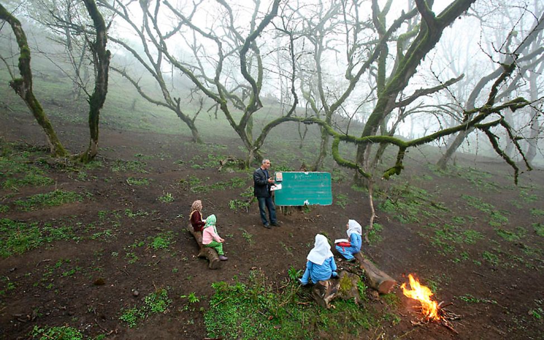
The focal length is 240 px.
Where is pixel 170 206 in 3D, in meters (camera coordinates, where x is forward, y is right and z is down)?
(7.18, -3.01, 1.07)

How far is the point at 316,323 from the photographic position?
395cm

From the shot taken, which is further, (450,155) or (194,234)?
(450,155)

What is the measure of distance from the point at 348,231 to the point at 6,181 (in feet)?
29.6

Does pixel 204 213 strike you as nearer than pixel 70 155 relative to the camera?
Yes

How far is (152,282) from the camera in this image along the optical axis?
425 centimetres

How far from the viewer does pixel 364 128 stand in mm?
10211

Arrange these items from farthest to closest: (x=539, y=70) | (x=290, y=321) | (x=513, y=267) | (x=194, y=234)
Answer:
(x=539, y=70) → (x=513, y=267) → (x=194, y=234) → (x=290, y=321)

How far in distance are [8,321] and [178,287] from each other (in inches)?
82.6

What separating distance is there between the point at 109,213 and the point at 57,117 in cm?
1212

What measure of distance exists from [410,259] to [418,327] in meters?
2.68

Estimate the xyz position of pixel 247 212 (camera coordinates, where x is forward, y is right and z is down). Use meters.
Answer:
(7.59, -0.78, 1.33)

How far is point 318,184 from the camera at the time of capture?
22.2 feet

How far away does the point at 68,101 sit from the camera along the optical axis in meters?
17.3

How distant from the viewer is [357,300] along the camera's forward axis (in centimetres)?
456

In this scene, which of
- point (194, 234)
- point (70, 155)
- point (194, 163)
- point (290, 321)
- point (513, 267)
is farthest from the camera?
point (194, 163)

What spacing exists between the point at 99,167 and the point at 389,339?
9.96m

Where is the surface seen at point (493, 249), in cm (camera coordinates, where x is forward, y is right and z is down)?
(771, 707, 252)

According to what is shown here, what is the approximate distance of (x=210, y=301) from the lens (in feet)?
13.1

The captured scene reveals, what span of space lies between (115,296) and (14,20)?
948 centimetres

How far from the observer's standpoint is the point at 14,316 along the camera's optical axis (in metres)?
3.24

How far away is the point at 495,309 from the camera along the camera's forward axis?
16.9 feet

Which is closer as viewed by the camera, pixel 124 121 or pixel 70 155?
pixel 70 155
